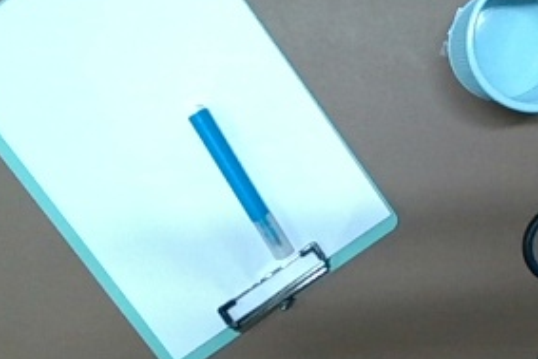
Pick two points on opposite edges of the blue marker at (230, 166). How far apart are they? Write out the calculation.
Physical size ≈ 13.1 cm
Edge pixels: (196, 110), (286, 258)
Size in pixels = sqrt((286 - 196)^2 + (258 - 110)^2) = 173 px
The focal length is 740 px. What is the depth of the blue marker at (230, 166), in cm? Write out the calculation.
Distance = focal length * physical size / size in pixels = 740 * 13.1 / 173 = 56.0 cm
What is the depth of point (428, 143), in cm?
56.4
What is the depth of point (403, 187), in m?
0.570
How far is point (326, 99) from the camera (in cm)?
55.9
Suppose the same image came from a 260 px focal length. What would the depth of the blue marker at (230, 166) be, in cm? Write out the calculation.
Distance = focal length * physical size / size in pixels = 260 * 13.1 / 173 = 19.7 cm
